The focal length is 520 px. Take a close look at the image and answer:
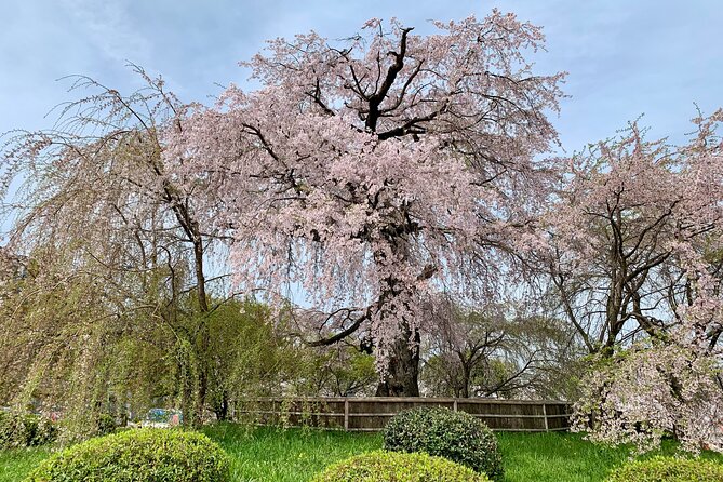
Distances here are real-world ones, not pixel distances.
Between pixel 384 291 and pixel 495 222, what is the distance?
2.43 metres

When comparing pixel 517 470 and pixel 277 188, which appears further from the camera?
pixel 277 188

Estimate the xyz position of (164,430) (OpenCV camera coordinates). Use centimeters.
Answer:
(-176, 170, 470)

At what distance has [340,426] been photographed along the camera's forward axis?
30.4 feet

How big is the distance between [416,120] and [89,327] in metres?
6.71

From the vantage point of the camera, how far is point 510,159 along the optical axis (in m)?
10.4

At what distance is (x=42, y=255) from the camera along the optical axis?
19.6 ft

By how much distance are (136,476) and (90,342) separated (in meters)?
1.88

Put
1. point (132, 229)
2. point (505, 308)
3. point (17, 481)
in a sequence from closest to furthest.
point (17, 481)
point (132, 229)
point (505, 308)

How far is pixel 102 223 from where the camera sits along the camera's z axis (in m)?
6.29

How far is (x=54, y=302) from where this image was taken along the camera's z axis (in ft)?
19.4

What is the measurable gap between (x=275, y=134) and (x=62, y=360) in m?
4.94

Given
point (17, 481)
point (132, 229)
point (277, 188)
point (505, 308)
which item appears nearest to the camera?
point (17, 481)

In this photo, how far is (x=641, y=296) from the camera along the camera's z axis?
1010cm

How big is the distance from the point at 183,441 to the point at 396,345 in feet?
18.1

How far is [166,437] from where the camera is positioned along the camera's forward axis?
452 cm

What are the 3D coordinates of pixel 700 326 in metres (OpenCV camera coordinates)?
(4.60, 1.16, 7.10)

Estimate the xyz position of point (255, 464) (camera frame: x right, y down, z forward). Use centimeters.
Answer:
(-116, 244, 573)

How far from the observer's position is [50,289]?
5.85m

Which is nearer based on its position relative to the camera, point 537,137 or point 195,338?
point 195,338

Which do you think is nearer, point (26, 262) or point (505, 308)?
point (26, 262)

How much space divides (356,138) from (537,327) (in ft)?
23.5

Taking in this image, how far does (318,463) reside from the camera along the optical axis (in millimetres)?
6035
